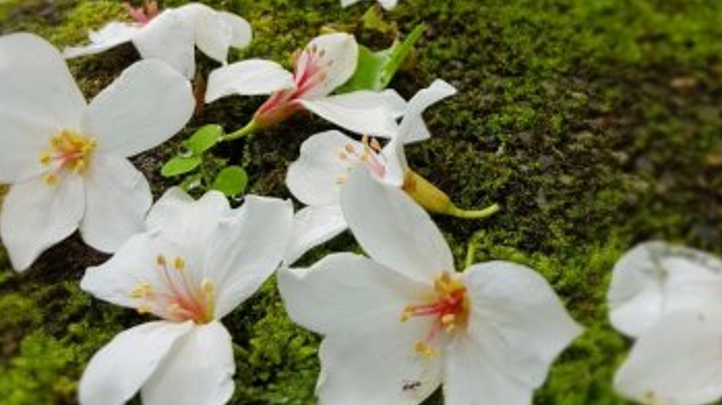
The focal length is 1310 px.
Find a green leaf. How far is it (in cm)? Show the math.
Pixel: (381, 63)
Opposite edges: (336, 91), (425, 29)
Size in pixels = √((425 − 336)² + (91 − 29)²) = 108 px
Actual size ≈ 2.0 cm
Depth = focal length × actual size / size in pixels = 1310 × 2.0 / 108 = 24.3 cm
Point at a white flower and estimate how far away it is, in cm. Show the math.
Pixel: (427, 325)
Opposite edges: (321, 261), (532, 391)
Size in pixels = √((532 − 321)² + (391 − 261)²) = 248 px
Actual size ≈ 3.7 cm
Depth = focal length × actual size / size in pixels = 1310 × 3.7 / 248 = 19.5 cm
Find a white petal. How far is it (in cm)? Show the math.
Pixel: (346, 296)
Opposite edges: (280, 292), (420, 298)
Size in pixels = √((420 − 280)² + (298 − 292)²) = 140 px
Actual size ≈ 2.1 cm
Depth = focal length × actual size / size in pixels = 1310 × 2.1 / 140 = 19.6 cm
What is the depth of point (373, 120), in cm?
22.7
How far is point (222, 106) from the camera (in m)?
0.249
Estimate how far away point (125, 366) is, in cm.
19.5
